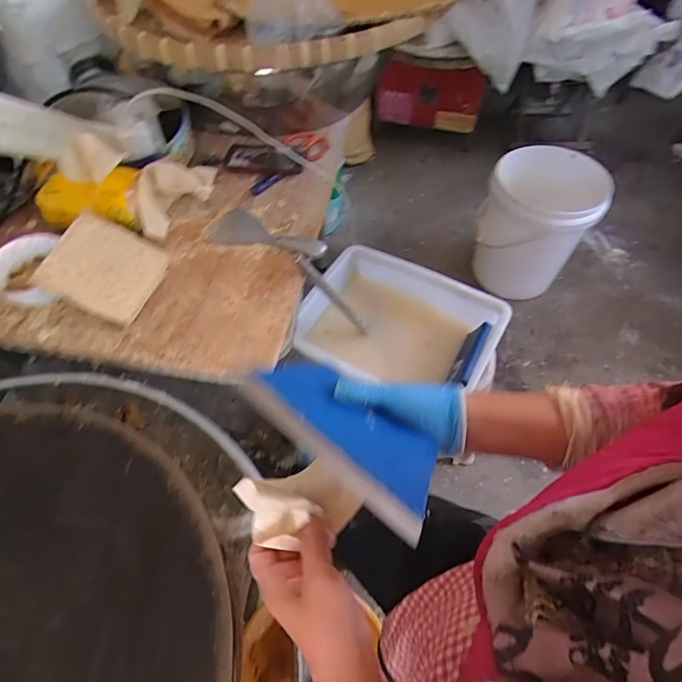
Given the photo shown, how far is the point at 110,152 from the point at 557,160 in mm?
997

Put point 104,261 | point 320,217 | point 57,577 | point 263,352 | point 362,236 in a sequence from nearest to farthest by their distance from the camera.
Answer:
1. point 57,577
2. point 263,352
3. point 104,261
4. point 320,217
5. point 362,236

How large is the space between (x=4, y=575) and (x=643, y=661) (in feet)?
1.816

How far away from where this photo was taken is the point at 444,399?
40.7 centimetres

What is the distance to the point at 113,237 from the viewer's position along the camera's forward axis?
68.8 centimetres

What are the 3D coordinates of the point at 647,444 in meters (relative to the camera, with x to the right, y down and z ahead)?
(0.154, 0.052, 0.221)

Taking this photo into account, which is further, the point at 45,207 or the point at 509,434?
the point at 45,207

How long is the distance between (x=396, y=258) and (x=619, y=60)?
3.382 ft

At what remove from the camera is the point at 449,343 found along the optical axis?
0.929 meters

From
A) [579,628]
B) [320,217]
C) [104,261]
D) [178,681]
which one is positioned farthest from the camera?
[320,217]

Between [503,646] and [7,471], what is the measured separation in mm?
561

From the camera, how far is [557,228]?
3.539 feet

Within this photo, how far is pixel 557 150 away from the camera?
3.663 ft

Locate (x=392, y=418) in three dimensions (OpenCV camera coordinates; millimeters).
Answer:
(46, 71, 397)

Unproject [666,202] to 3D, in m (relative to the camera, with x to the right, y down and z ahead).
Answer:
(1.064, -0.453, 1.453)

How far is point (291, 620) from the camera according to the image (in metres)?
0.313

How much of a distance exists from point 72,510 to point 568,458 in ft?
1.700

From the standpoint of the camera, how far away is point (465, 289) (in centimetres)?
82.7

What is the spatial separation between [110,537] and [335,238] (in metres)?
1.242

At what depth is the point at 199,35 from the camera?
806 millimetres

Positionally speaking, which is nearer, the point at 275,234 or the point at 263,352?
the point at 263,352

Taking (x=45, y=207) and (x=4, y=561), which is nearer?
(x=4, y=561)

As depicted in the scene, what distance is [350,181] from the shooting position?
5.286ft
